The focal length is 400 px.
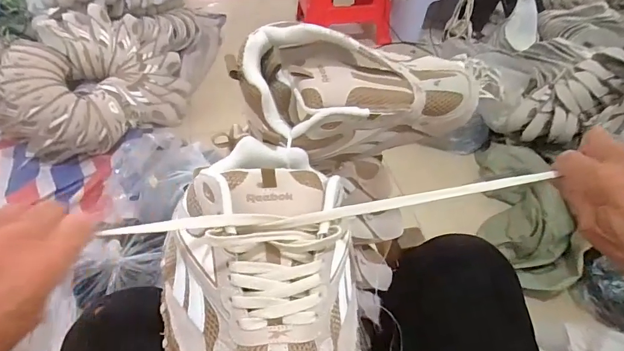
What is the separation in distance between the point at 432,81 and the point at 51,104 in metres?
1.191

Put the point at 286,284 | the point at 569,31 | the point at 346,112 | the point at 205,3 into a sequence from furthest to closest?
the point at 205,3 → the point at 569,31 → the point at 346,112 → the point at 286,284

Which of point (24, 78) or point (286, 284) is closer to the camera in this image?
point (286, 284)

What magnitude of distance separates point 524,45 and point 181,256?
181.0 centimetres

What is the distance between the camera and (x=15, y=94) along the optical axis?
113.7 cm

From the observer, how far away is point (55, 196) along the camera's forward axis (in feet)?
3.862

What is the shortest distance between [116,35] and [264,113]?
124.2 centimetres

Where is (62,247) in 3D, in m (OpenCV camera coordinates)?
(-0.135, 0.039, 0.215)

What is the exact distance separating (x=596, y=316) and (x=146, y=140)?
1.190m

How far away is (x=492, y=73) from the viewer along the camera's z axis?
1299 mm

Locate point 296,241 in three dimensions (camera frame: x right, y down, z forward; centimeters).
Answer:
(-1.1, 4.8, 28.9)

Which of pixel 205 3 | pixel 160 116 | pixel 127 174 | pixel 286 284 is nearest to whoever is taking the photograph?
pixel 286 284

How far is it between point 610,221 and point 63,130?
1284 millimetres

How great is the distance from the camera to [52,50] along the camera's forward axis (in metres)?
1.245

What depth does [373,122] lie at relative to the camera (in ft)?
1.183

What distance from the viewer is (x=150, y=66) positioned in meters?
1.350

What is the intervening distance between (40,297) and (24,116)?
1.191 m

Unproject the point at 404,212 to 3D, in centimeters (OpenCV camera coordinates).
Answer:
(26.8, 10.7, 115.6)

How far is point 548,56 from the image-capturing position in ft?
4.558

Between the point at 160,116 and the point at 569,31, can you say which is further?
the point at 569,31

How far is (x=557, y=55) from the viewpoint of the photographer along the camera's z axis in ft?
4.417

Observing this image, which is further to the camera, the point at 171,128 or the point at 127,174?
the point at 171,128

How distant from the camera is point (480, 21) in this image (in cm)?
200.0
